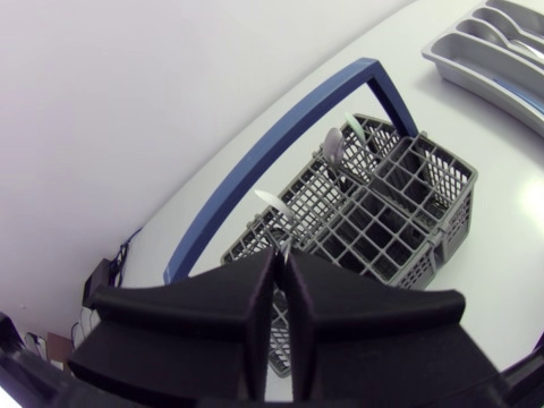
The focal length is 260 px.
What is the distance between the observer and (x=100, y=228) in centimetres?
73.0

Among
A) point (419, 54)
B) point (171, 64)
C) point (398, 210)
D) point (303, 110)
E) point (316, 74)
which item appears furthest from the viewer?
point (316, 74)

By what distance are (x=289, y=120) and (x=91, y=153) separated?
652 millimetres

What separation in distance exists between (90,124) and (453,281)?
2.503ft

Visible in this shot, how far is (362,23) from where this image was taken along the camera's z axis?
0.515 metres

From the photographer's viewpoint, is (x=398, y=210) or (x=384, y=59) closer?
(x=398, y=210)

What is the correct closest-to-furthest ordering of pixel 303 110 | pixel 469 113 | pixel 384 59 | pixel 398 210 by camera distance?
pixel 303 110 < pixel 398 210 < pixel 469 113 < pixel 384 59

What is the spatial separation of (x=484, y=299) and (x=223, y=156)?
1.979 ft

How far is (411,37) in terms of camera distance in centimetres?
40.8

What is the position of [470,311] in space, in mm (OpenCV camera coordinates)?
(198, 113, 185)

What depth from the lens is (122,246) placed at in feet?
2.571

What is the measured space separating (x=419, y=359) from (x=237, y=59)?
2.014 feet

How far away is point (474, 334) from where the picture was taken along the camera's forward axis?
0.557ft

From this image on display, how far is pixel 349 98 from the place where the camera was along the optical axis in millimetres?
444

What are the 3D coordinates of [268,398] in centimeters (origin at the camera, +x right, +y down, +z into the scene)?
(-0.7, 26.0, 27.1)

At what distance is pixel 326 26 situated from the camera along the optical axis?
508mm

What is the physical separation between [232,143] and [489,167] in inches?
21.98

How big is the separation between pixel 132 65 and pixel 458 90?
0.642 meters

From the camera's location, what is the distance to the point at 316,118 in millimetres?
139

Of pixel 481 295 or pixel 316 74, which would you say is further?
pixel 316 74

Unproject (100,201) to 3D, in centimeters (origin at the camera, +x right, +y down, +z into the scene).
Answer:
(-52.8, 0.1, 66.5)

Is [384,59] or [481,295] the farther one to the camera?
[384,59]

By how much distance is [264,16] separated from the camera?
1.516 ft
